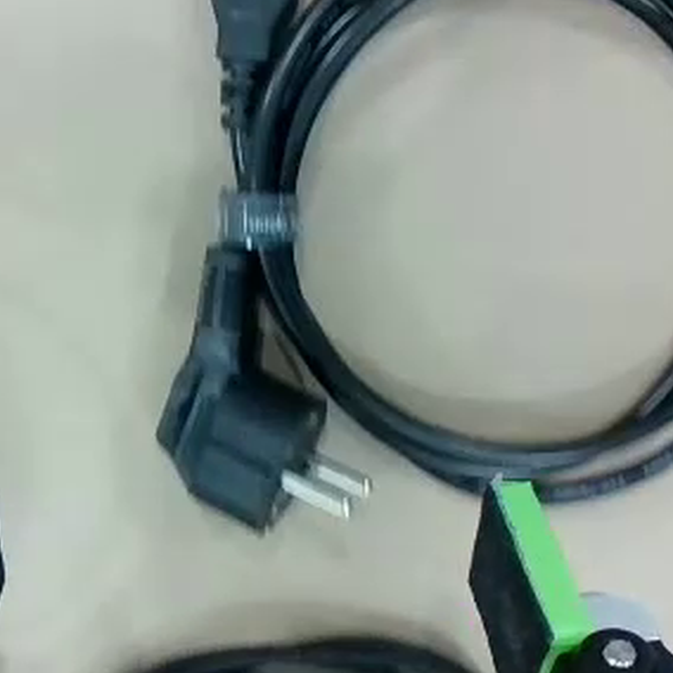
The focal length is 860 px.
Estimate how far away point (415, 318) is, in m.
0.22
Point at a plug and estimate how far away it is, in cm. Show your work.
Pixel: (238, 432)
Opposite edges: (161, 442), (279, 382)
Size in pixels = √((279 − 161)² + (442 − 382)²) = 132 px
Actual size ≈ 3.4 cm
Depth = focal length × actual size / size in pixels = 860 × 3.4 / 132 = 22.2 cm
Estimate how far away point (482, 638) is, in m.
0.23
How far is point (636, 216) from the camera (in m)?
0.22
